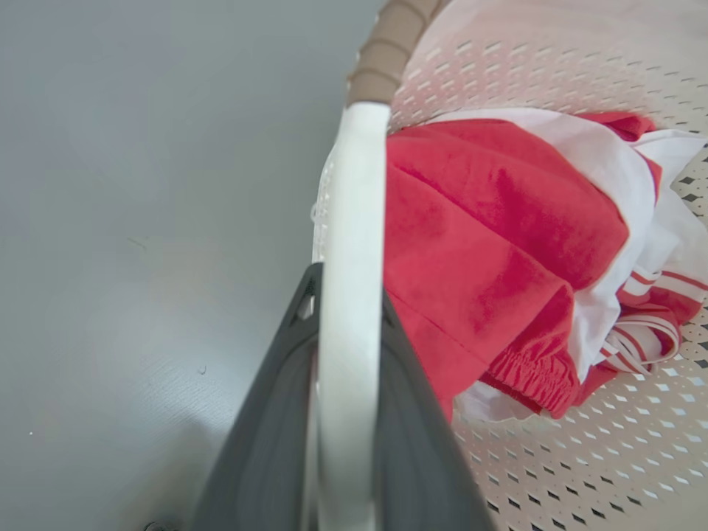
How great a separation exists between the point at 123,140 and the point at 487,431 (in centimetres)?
26.5

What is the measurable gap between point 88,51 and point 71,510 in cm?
26.7

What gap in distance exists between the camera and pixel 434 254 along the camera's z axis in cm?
14.2

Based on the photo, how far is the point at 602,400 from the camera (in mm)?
231

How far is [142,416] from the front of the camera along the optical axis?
21.0 centimetres

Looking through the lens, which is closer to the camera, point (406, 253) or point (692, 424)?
point (406, 253)

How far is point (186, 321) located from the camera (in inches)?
8.13

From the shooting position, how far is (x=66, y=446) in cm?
19.8

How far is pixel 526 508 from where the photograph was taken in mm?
192

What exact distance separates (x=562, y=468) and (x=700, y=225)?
0.164 meters

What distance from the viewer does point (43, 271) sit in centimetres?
18.2

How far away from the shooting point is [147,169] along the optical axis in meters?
0.189

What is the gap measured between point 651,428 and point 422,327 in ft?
0.577

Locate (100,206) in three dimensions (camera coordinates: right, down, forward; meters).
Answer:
(-0.140, -0.032, 0.186)

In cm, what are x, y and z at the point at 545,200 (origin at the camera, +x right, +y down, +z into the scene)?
(7.9, -2.7, 15.4)

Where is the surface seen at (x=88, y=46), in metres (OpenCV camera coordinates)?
(-0.143, -0.119, 0.175)

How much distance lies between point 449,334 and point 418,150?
75mm

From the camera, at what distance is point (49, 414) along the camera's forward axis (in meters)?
0.193

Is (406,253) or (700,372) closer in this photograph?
(406,253)

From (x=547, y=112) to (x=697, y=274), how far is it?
145 mm
